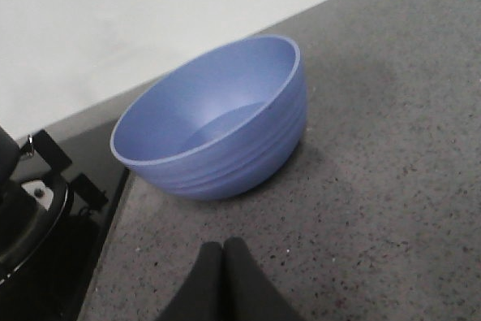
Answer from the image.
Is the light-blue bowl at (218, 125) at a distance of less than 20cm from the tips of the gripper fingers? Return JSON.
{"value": false}
